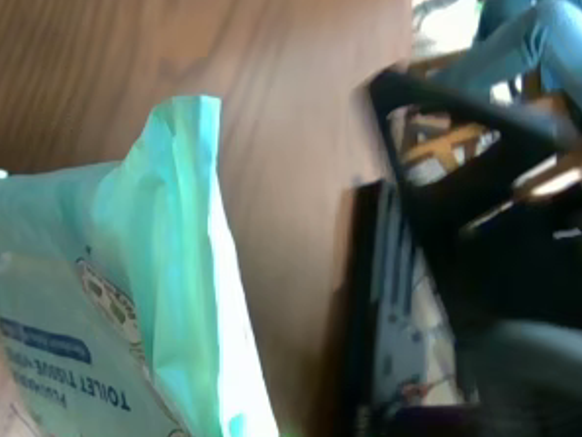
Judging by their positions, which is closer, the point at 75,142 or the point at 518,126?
the point at 518,126

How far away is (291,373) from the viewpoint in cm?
39.0

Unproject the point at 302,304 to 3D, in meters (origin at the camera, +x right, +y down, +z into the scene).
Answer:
(0.006, 0.056, 0.416)

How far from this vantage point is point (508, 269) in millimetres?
226

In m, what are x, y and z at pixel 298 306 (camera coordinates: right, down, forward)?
(0.004, 0.057, 0.412)

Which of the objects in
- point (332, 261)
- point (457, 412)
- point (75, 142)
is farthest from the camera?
point (332, 261)

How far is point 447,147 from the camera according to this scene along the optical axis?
22.8 centimetres

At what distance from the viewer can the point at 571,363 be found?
138 mm

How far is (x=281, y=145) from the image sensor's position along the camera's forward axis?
0.437m

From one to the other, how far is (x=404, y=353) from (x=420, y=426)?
0.077m

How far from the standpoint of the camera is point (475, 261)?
23.6 cm

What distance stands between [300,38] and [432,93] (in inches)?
11.70

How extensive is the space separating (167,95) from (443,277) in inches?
7.65

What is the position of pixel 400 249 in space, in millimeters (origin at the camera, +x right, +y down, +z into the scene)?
(80, 24, 486)

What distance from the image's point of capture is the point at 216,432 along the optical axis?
0.250 ft

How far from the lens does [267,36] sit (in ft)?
1.496

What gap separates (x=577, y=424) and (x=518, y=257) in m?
0.079

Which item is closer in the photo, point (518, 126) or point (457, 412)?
point (518, 126)

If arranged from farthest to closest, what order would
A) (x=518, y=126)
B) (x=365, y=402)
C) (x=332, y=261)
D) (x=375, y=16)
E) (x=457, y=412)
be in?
(x=375, y=16), (x=332, y=261), (x=365, y=402), (x=457, y=412), (x=518, y=126)

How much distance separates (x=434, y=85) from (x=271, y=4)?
0.285 m

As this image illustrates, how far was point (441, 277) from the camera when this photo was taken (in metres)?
0.239

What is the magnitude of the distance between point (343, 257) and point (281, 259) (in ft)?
0.254
